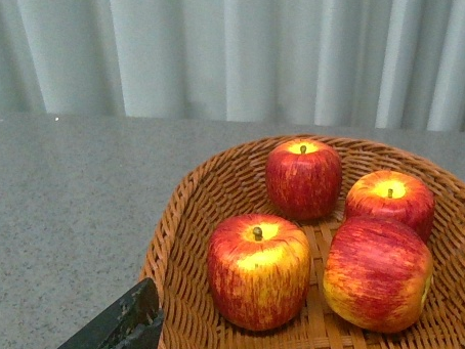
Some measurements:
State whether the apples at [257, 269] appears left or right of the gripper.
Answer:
left
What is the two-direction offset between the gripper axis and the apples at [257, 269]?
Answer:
2.5 cm left, then 8.4 cm down
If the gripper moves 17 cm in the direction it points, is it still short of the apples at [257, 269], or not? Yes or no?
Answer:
No
